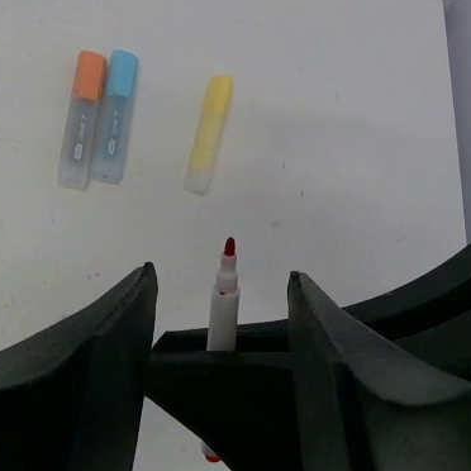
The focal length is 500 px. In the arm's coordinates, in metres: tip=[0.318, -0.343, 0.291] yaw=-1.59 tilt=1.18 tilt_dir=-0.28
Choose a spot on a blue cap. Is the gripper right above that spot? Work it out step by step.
Blue cap: at (122, 61)
Spot straight below the gripper: (217, 282)
Gap right in the picture ≈ 0.041 m (as if seen from straight overhead; perspective puts the point's pixel left of the landing spot)
Gap up in the picture ≈ 0.213 m
Picture right, in the arm's axes = (cos(yaw), sin(yaw)) = (cos(-1.59), sin(-1.59)) = (-0.019, -1.000)
Picture up, in the arm's axes = (-sin(yaw), cos(yaw)) = (1.000, -0.019)
Move = gap right × picture right + gap up × picture up = 0.041 × (-0.019, -1.000) + 0.213 × (1.000, -0.019) = (0.212, -0.045) m
Goal = tip + move = (0.318, -0.343) + (0.212, -0.045) = (0.530, -0.388) m
Length of the move = √(0.212² + (-0.045)²) = 0.217 m
Lined up (within 0.02 m)? 0.217 ≥ 0.02, so no
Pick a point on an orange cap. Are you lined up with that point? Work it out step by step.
Orange cap: at (90, 67)
Spot straight below the gripper: (217, 282)
Gap right in the picture ≈ 0.015 m (as if seen from straight overhead; perspective puts the point's pixel left of the landing spot)
Gap up in the picture ≈ 0.199 m
Picture right, in the arm's axes = (cos(yaw), sin(yaw)) = (cos(-1.59), sin(-1.59)) = (-0.019, -1.000)
Picture up, in the arm's axes = (-sin(yaw), cos(yaw)) = (1.000, -0.019)
Move = gap right × picture right + gap up × picture up = 0.015 × (-0.019, -1.000) + 0.199 × (1.000, -0.019) = (0.199, -0.019) m
Goal = tip + move = (0.318, -0.343) + (0.199, -0.019) = (0.517, -0.362) m
Length of the move = √(0.199² + (-0.019)²) = 0.200 m
Lined up (within 0.02 m)? 0.200 ≥ 0.02, so no
